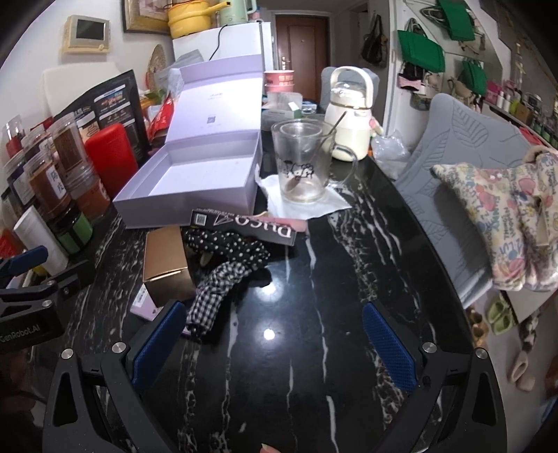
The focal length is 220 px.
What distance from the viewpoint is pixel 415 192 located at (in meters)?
0.451

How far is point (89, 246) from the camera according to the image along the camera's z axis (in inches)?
11.01

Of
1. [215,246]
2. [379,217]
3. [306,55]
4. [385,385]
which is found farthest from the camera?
[306,55]

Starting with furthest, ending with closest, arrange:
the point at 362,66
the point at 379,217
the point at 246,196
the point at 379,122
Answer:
the point at 362,66, the point at 379,122, the point at 379,217, the point at 246,196

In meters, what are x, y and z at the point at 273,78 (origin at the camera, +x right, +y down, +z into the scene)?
(-0.004, -0.439, 0.472)

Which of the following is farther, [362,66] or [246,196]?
[362,66]

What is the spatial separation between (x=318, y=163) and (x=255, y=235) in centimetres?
12.3

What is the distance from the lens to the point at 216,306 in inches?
7.03

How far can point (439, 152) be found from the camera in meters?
0.378

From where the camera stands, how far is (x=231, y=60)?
400 millimetres

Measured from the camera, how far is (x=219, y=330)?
18.9cm

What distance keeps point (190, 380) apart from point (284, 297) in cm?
12.5

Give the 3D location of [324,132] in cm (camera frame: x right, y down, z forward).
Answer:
(7.2, -15.0, 27.5)

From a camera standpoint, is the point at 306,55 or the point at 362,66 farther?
the point at 306,55

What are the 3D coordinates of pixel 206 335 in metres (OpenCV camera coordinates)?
(-0.066, 0.094, 0.185)

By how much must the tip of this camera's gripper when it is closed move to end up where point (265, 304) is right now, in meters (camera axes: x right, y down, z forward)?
(-0.010, 0.030, 0.079)

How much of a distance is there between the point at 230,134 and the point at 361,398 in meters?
0.473

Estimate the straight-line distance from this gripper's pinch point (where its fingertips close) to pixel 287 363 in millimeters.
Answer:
82

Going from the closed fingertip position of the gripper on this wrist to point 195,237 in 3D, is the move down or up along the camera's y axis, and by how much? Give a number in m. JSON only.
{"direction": "up", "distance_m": 0.037}

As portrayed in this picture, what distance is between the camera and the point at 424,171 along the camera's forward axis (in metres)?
0.426

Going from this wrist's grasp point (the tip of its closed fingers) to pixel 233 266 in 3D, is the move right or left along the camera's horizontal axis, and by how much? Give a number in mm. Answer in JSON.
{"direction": "left", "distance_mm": 42}

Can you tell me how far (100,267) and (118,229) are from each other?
0.084 meters

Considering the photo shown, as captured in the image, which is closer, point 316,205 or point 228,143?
point 316,205

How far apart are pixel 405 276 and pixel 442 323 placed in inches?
2.94

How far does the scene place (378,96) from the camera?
1592 mm

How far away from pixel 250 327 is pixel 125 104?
0.548 m

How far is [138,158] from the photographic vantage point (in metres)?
0.443
